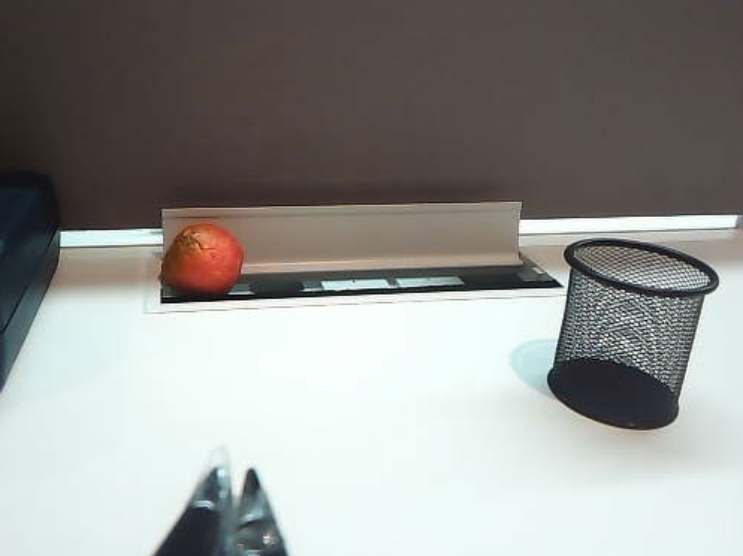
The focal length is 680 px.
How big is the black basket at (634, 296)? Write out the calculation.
Physical span ≈ 12.7 cm
Opposite edges: (610, 423), (646, 244)
Span in pixels = sqrt((646 - 610)^2 + (423 - 244)^2) = 183 px
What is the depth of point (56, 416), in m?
0.426
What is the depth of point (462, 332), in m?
0.550
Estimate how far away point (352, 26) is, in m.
0.645
